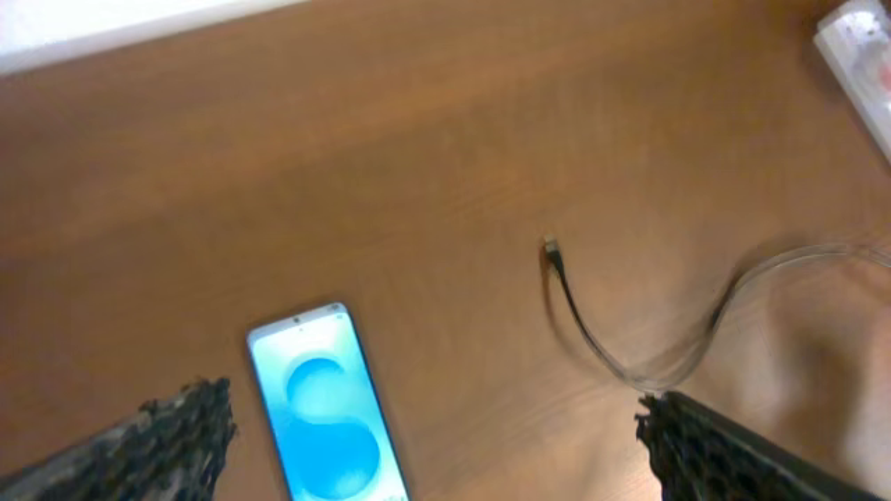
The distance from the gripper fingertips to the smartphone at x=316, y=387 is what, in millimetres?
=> 252 mm
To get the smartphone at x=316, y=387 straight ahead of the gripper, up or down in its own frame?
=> down
